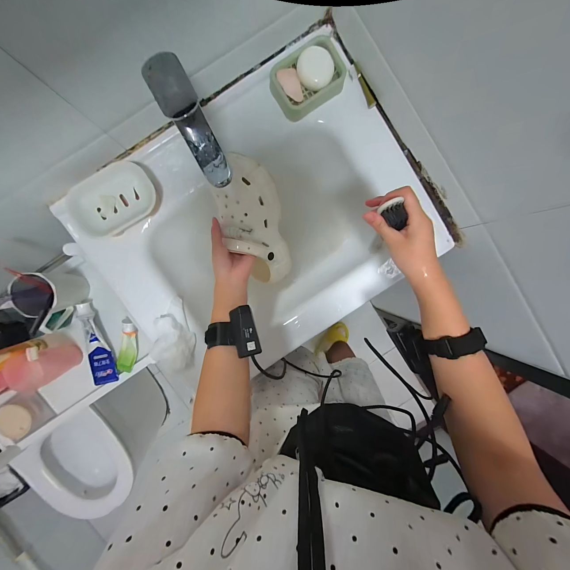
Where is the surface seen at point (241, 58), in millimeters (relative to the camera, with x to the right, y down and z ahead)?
(-73, -384, 423)

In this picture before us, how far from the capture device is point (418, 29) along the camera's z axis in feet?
1.154

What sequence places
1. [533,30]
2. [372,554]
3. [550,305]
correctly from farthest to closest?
1. [550,305]
2. [533,30]
3. [372,554]

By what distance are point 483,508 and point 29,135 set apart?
0.839m

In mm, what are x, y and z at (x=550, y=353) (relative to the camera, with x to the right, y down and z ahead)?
(486, 127, 449)

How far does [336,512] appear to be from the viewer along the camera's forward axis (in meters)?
0.210

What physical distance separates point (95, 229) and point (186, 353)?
0.275 meters

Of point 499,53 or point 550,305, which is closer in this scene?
point 499,53

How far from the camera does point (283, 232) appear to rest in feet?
1.952

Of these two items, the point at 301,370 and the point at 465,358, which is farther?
the point at 301,370

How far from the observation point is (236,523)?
21.1 cm

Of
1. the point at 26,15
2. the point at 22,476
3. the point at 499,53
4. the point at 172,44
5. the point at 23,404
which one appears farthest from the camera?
the point at 22,476

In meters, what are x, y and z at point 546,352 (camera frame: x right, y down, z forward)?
(0.485, 0.126, 0.455)

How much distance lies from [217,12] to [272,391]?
2.095 feet

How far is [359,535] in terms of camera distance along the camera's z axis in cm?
19.6

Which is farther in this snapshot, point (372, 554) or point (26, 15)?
point (26, 15)

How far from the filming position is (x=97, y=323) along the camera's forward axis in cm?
56.7

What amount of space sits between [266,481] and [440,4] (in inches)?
24.13

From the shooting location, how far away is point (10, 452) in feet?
1.868

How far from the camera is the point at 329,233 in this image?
1.928 ft

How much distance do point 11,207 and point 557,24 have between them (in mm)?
843

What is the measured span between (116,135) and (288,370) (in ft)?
1.789

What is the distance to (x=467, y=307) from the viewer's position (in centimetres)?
54.9
